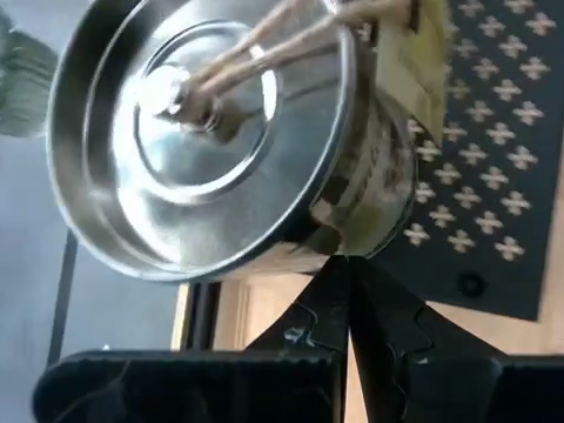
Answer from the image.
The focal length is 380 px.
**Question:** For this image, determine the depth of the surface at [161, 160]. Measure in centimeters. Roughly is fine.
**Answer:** 13cm

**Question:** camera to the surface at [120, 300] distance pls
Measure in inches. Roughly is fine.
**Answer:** 62in

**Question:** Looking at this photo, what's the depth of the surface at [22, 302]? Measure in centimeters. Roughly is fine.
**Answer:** 178cm

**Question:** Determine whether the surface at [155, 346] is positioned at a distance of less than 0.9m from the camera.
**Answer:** No

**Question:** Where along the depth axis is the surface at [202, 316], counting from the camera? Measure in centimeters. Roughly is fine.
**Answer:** 31cm

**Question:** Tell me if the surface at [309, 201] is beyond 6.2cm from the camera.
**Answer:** Yes

